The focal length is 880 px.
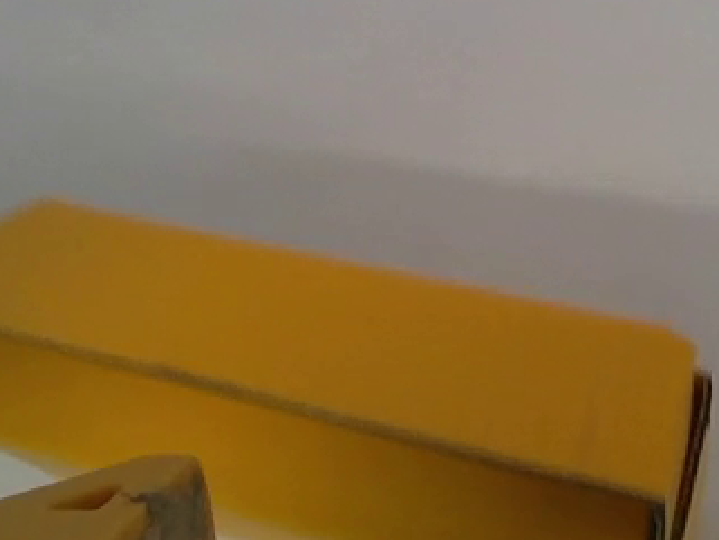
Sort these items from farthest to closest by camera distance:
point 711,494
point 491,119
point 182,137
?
1. point 182,137
2. point 491,119
3. point 711,494

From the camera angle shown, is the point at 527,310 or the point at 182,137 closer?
the point at 527,310

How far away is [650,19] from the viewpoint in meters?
0.298

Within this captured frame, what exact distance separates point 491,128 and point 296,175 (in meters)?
0.071

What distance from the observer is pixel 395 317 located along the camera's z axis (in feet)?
0.542

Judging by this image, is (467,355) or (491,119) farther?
(491,119)

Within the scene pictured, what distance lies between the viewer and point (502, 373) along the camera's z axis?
15.2 cm

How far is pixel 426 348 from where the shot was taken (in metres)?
0.158

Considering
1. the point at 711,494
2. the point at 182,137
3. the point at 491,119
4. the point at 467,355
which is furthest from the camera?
the point at 182,137

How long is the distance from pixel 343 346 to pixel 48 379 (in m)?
0.075

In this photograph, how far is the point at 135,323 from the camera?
0.572 feet

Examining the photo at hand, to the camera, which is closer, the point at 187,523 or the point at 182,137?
the point at 187,523

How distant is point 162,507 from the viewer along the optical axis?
0.296ft

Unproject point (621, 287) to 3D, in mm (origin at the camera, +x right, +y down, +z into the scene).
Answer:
(80, 6, 260)

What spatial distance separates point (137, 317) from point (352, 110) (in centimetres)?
16.4

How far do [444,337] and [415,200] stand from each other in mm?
141

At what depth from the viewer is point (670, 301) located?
25.3 centimetres

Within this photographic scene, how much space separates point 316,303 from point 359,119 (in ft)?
0.524

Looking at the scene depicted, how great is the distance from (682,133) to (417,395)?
171 millimetres

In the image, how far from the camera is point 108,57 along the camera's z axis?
14.61 inches

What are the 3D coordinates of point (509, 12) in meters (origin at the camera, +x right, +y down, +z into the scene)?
(0.056, -0.097, 0.319)

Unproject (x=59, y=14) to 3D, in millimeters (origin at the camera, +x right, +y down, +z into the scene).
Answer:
(-129, -112, 393)

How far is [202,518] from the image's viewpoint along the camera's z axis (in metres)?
0.101
